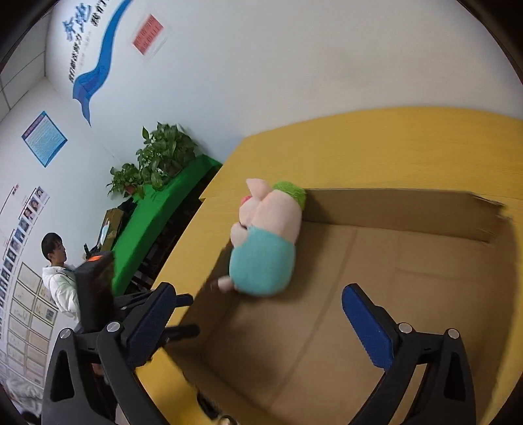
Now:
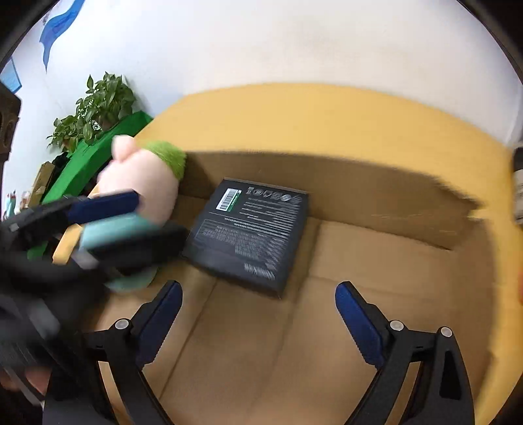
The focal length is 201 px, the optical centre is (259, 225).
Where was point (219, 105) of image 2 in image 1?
[286, 144]
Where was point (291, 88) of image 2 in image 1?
[343, 119]
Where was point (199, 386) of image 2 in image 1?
[332, 365]
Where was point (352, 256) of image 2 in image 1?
[422, 253]
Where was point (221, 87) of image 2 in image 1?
[278, 125]
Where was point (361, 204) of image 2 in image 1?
[423, 216]
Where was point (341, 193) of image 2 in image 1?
[409, 212]
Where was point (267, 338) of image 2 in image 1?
hidden
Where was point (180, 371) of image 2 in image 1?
[315, 358]
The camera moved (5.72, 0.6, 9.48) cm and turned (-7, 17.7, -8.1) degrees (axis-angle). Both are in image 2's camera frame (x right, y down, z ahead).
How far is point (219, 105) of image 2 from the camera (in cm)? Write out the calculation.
In image 1: (286, 144)
Lens distortion: too large to triangulate
Depth ≈ 48.9 cm
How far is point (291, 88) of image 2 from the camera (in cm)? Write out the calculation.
In image 1: (343, 119)
Lens distortion: too large to triangulate
Depth ≈ 47.0 cm
